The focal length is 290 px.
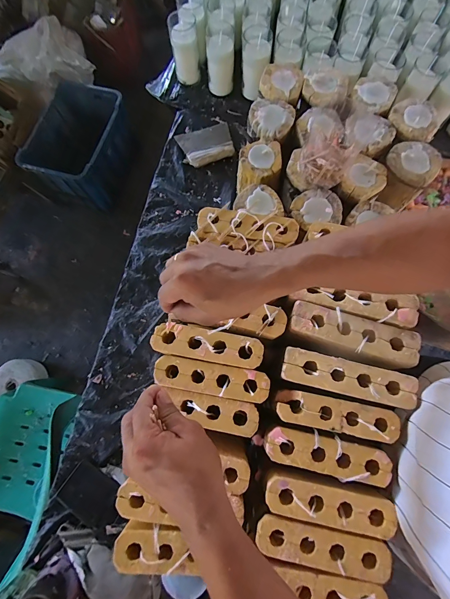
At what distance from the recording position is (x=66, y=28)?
1398mm

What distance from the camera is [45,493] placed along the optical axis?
57.1cm

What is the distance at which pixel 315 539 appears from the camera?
0.359 m

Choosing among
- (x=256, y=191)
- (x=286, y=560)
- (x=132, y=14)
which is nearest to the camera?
(x=286, y=560)

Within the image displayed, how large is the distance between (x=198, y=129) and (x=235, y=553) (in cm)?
83.3

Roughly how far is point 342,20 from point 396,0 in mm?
124

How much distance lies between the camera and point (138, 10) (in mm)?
1577

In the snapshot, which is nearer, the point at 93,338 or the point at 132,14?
the point at 93,338

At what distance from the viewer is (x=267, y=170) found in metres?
0.555

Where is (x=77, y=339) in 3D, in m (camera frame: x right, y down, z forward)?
(-0.673, 0.184, 1.343)

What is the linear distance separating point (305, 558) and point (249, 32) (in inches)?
38.50

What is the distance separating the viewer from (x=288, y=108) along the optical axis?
0.578 meters

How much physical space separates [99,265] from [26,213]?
458 millimetres

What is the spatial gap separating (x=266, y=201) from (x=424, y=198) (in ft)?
1.618

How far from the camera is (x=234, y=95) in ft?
2.514

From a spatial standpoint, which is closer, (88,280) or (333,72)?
(333,72)

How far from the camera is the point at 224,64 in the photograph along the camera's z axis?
0.705 m

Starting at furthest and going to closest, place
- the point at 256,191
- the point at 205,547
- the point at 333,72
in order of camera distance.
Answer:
1. the point at 333,72
2. the point at 256,191
3. the point at 205,547

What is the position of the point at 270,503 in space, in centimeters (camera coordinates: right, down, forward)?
(5.7, 25.7, 37.1)

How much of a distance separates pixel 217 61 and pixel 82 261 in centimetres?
107.3

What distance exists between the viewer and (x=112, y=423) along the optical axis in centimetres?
57.8

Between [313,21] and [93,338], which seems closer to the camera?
[313,21]

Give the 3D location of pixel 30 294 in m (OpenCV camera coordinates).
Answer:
(-0.928, -0.023, 1.403)
